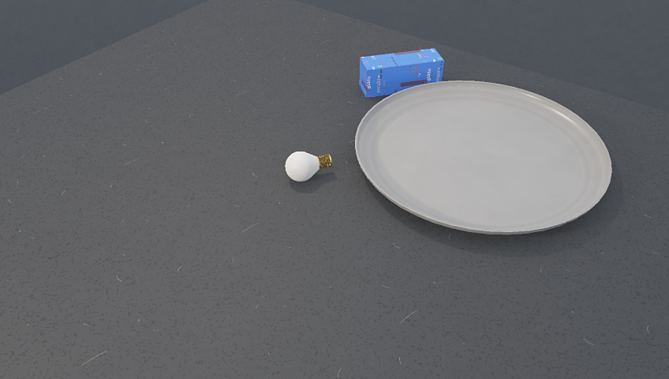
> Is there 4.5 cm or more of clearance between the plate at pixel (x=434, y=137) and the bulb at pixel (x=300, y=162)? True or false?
False
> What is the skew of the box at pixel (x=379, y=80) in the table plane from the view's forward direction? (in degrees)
78
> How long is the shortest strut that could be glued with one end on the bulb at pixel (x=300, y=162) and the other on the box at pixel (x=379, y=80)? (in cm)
14.6
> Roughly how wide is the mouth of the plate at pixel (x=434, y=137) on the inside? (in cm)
25.9
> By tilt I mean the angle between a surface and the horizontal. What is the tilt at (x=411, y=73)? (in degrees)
90
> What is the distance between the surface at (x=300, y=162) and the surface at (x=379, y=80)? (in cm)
19.0
